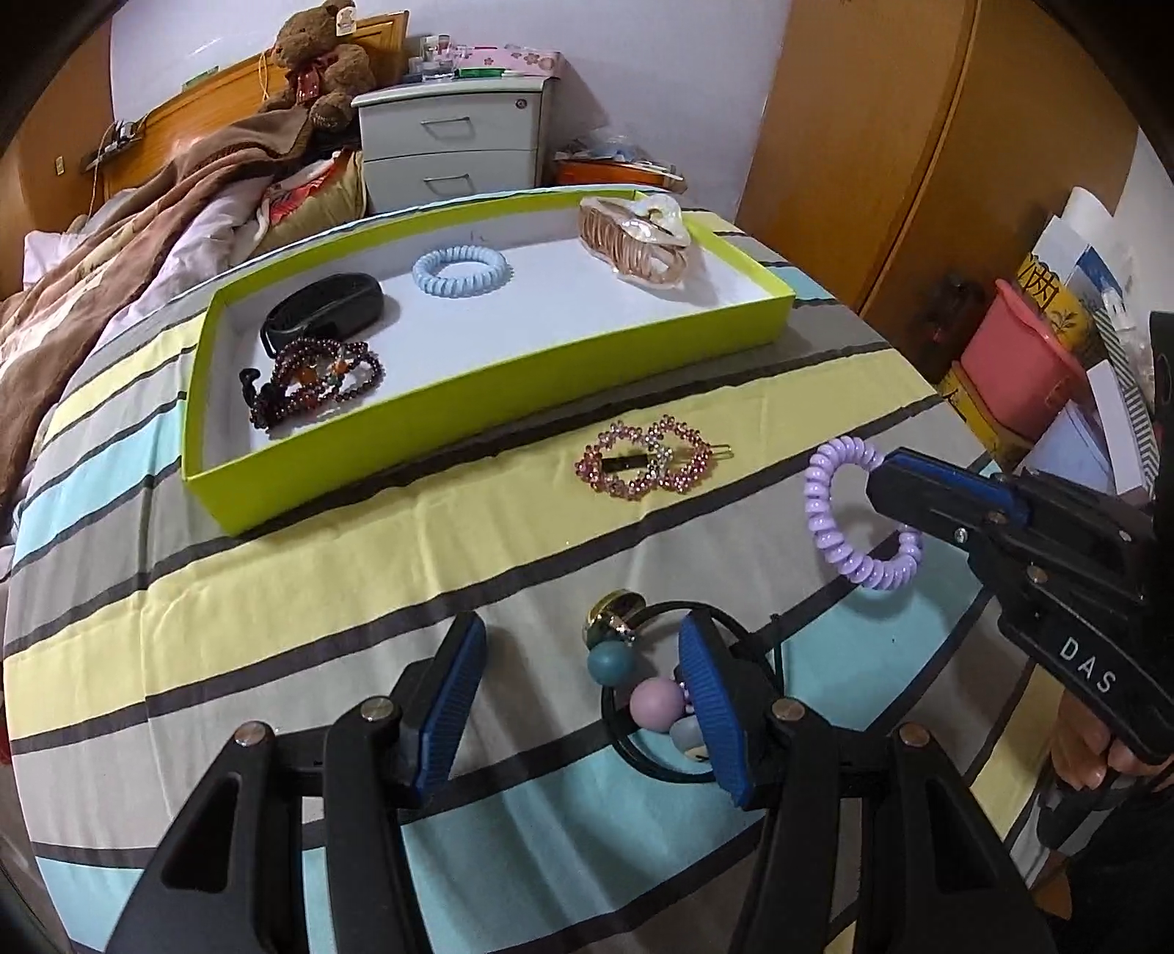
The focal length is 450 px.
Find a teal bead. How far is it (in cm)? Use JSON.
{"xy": [613, 660], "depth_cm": 11.2}
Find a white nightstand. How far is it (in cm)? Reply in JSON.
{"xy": [462, 137], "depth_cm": 67.8}
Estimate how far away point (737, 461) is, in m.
0.171
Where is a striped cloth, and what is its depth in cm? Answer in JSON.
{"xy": [283, 630], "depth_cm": 11.5}
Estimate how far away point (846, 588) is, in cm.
14.4
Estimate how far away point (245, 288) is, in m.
0.175
